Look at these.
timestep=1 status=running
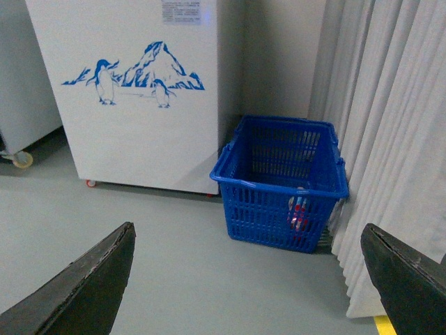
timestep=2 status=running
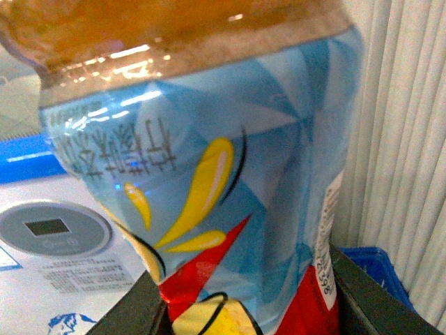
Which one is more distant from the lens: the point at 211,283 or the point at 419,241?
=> point at 419,241
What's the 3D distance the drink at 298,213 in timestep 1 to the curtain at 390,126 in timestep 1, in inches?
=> 12
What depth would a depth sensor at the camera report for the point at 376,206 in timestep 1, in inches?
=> 21
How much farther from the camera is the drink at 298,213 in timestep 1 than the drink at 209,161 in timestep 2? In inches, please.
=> 26
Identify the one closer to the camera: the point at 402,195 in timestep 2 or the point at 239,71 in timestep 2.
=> point at 239,71 in timestep 2
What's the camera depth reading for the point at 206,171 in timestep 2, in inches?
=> 2
